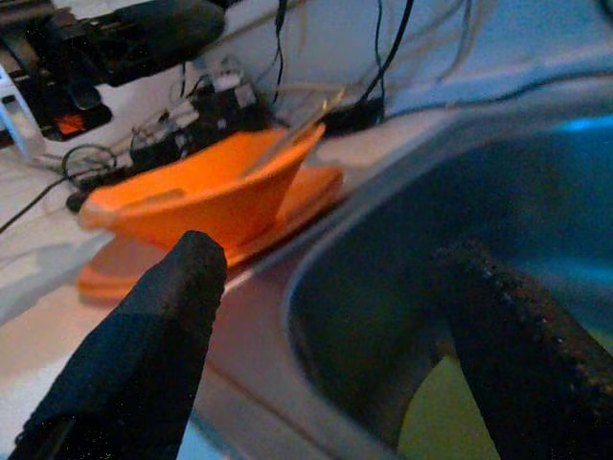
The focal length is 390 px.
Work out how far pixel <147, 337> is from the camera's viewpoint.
6.3 cm
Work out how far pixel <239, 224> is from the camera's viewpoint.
28.9 cm
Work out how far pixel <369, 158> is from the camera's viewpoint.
45.0 cm
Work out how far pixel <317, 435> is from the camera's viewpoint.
14.0 cm
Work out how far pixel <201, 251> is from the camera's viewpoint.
9.0 cm
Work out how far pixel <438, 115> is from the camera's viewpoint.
50.2 cm
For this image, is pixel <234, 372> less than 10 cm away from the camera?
no
